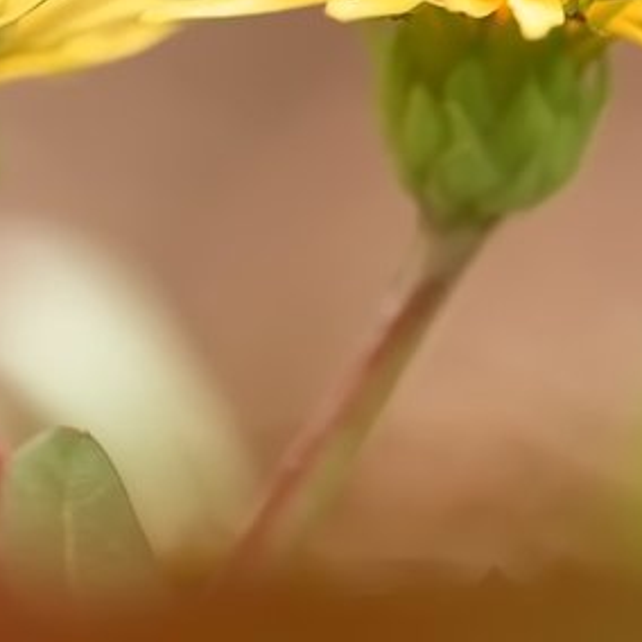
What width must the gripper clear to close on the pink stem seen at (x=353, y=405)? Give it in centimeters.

0.3cm wide.

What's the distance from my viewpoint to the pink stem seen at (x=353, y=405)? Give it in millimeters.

145mm or so.

